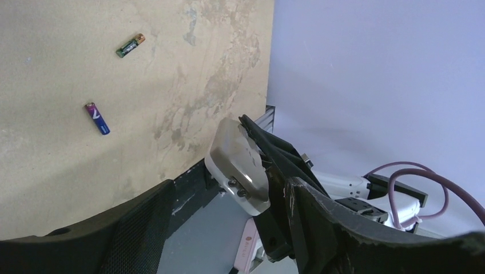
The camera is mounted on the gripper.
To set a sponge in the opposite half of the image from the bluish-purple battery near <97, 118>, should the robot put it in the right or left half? right
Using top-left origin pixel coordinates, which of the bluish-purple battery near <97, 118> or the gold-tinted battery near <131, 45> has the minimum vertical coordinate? the gold-tinted battery
